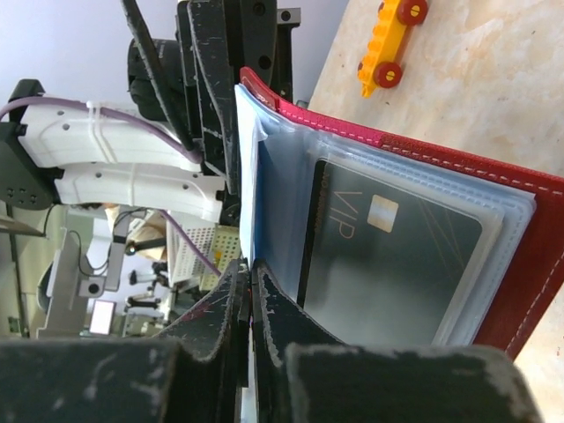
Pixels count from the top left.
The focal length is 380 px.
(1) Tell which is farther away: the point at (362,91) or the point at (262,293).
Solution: point at (362,91)
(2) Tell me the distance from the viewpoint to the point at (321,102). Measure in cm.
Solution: 64.1
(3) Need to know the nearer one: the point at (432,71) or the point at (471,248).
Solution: point at (471,248)
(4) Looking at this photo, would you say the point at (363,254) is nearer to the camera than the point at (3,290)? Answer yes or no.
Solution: Yes
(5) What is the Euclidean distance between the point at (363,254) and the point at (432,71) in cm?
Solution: 29.3
